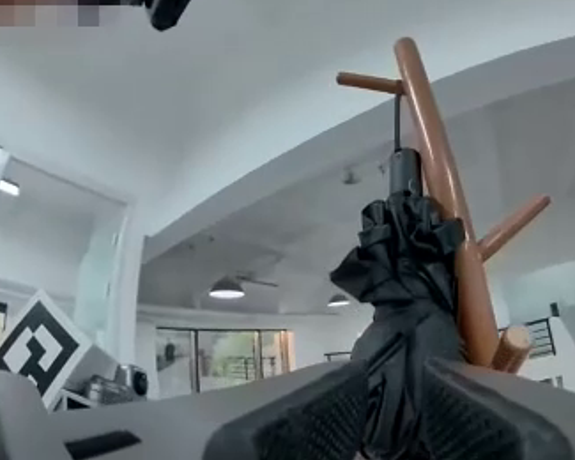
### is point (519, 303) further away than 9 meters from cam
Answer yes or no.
no

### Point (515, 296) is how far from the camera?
I'd estimate 4.27 meters.

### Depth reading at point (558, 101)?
Roughly 1.80 meters.

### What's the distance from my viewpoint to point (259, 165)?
I'd estimate 1.44 meters.

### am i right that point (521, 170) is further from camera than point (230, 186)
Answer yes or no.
yes

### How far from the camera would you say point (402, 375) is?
It's 0.11 meters away.

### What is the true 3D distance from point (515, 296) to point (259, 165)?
It comes to 6.01 meters.

